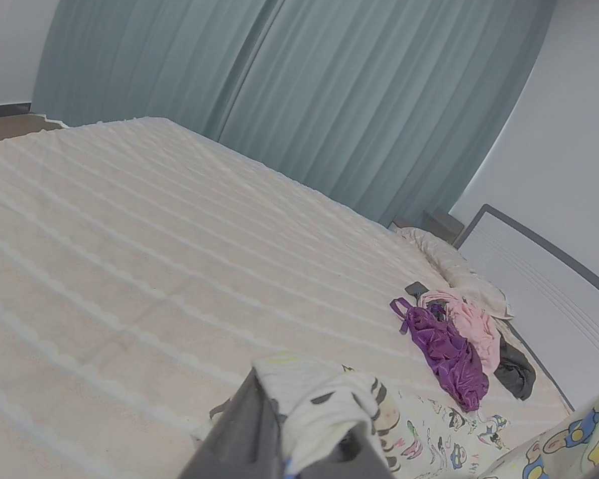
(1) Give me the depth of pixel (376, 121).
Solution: 150.5 centimetres
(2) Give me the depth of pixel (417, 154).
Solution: 160.4 centimetres
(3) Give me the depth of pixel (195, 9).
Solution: 114.1 centimetres
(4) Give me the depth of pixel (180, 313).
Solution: 33.3 centimetres
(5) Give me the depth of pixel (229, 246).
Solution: 54.3 centimetres
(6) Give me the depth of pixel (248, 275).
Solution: 49.0 centimetres
